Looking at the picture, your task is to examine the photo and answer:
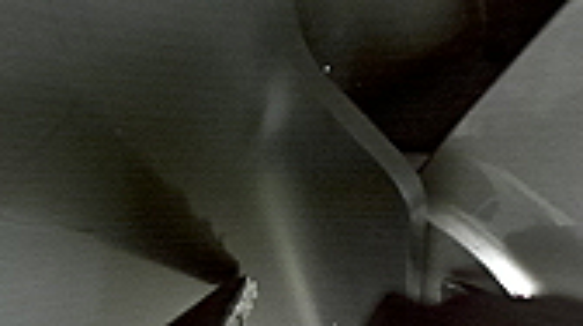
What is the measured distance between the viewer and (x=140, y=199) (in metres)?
0.098

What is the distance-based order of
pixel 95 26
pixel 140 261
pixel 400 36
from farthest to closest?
pixel 400 36, pixel 140 261, pixel 95 26

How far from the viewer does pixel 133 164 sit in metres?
0.094

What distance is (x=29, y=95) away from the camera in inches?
3.01

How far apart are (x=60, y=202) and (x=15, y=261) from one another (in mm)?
19

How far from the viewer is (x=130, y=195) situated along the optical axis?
0.096 m

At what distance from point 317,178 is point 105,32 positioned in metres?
0.081

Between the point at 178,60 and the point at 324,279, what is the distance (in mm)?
109

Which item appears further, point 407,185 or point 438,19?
point 438,19

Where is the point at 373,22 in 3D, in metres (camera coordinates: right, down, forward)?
(0.048, -0.084, 0.174)

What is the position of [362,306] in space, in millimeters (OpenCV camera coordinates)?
(36, 64, 147)

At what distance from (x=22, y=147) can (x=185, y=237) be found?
0.174 ft

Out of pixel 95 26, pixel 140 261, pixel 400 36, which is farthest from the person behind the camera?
pixel 400 36

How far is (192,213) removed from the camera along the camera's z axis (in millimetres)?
109

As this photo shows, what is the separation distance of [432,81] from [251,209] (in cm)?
15.0

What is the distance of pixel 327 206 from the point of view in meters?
0.123

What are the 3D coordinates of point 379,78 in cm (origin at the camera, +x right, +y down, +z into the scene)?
(5.6, -5.6, 18.6)

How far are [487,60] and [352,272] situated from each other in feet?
0.596

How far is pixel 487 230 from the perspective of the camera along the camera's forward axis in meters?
0.115

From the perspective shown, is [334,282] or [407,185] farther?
[334,282]

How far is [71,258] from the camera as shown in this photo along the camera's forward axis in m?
0.090

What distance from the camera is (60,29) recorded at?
0.252 feet

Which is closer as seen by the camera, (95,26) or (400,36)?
(95,26)
